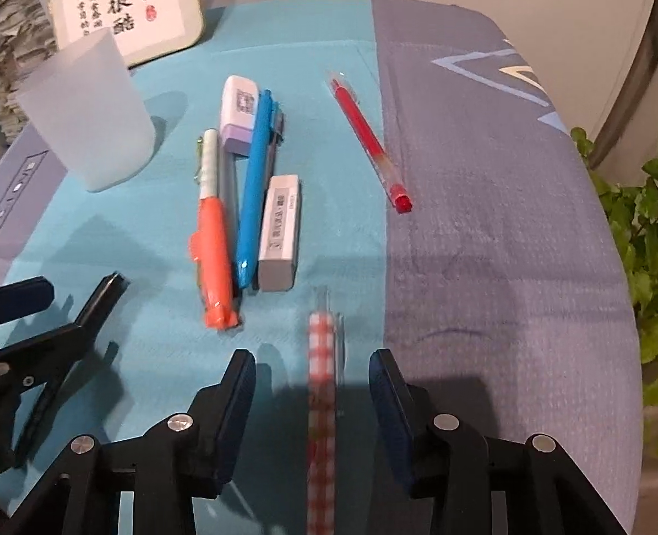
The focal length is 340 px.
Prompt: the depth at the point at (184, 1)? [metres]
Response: 0.259 m.

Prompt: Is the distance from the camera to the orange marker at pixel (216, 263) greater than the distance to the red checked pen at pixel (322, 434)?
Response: Yes.

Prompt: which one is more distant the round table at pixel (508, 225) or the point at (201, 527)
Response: The round table at pixel (508, 225).

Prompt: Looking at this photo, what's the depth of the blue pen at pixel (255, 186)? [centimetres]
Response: 16.2 cm.

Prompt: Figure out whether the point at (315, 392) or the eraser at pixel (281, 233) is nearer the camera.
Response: The point at (315, 392).

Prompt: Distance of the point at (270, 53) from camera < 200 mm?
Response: No.

